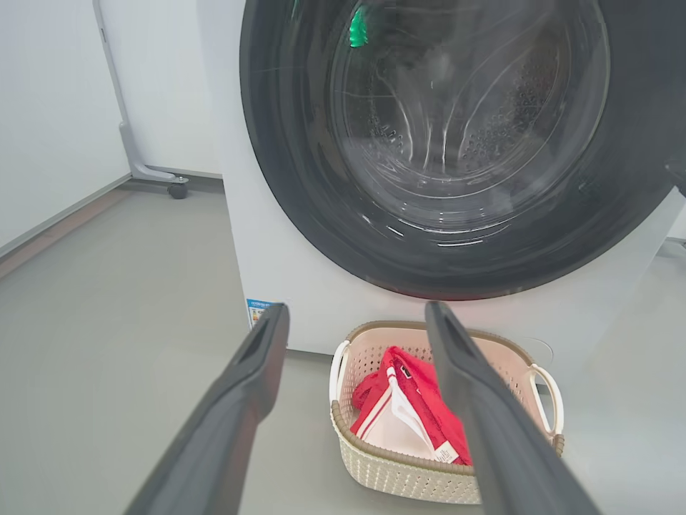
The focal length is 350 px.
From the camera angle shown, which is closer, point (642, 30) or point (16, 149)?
point (642, 30)

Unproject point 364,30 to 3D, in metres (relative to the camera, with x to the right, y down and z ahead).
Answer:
(0.025, -0.252, 0.393)

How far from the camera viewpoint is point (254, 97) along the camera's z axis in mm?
412

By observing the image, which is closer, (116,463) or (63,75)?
(116,463)

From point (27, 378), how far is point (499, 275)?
67.6 centimetres

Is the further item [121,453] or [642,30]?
[121,453]

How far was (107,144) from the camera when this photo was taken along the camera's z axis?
3.246 ft

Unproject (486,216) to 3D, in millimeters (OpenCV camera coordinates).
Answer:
(187, -53, 449)

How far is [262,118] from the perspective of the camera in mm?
421

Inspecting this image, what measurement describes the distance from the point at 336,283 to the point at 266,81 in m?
0.295

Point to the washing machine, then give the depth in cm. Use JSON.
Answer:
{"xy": [283, 279], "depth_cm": 57.2}

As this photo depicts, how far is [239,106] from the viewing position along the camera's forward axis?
0.437 metres

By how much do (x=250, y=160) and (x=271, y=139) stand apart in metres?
0.056

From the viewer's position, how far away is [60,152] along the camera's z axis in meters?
0.859

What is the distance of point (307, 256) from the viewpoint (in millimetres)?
537

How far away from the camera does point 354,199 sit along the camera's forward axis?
0.471 meters

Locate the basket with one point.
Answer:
[393,483]

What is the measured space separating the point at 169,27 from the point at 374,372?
3.123 feet

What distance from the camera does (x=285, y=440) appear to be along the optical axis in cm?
48.8
